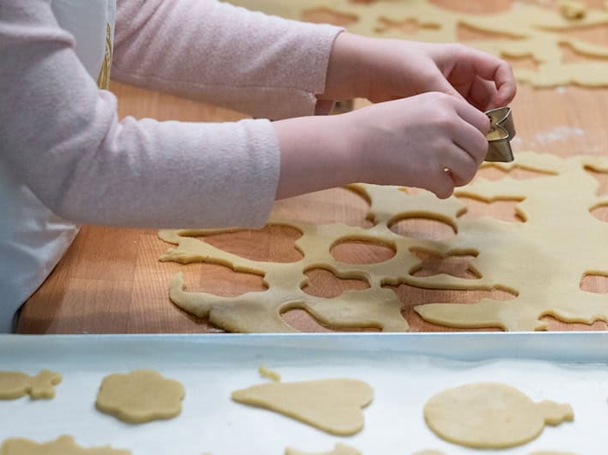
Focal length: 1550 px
Let me know the depth of the metal cookie cutter at (500, 135). Answer in cm. Roughly is fine. Reply in plain English.
In this image, the depth of the metal cookie cutter at (500, 135) is roughly 106 centimeters.
Estimate depth: the dough scrap at (492, 255). Answer in cm. Roughly is fine. Reply in plain English.
The dough scrap at (492, 255) appears at a camera distance of 111 centimeters.
depth of the point at (274, 307)
Answer in cm. Roughly is fine. Reply in plain English.
The range from the camera to the point at (274, 307) is 104 centimeters.
Which is farther from the spot the photo was taken from, the point at (203, 352) or the point at (405, 85)? Reply in plain English.
Checking the point at (203, 352) against the point at (405, 85), the farther from the camera turns out to be the point at (405, 85).
Please give distance of the metal cookie cutter at (500, 135) from the dough scrap at (492, 255). Answer in cm. Roughly is fine. Reply in plain English.
The direct distance between the metal cookie cutter at (500, 135) and the dough scrap at (492, 255) works out to 10 centimeters.
